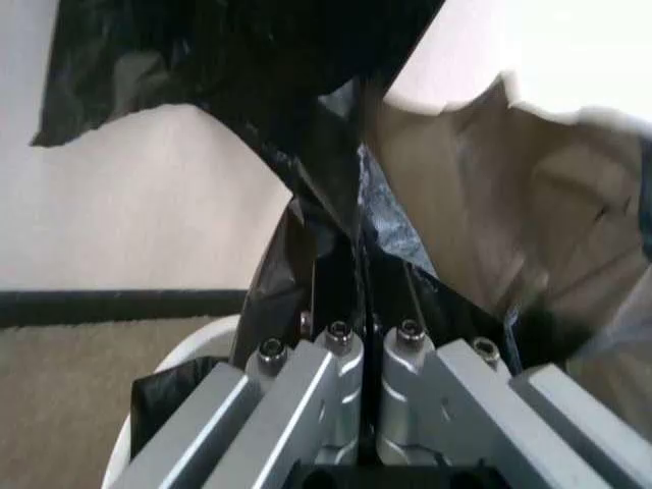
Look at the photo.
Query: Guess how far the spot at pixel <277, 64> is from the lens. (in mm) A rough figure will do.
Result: 321 millimetres
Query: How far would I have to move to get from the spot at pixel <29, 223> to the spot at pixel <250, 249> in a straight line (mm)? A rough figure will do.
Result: 282 millimetres
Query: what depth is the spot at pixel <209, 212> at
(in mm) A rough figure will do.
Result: 464 millimetres
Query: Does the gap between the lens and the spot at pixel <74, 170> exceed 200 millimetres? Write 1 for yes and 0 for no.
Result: 1
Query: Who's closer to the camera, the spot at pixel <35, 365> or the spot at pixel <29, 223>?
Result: The spot at pixel <29, 223>
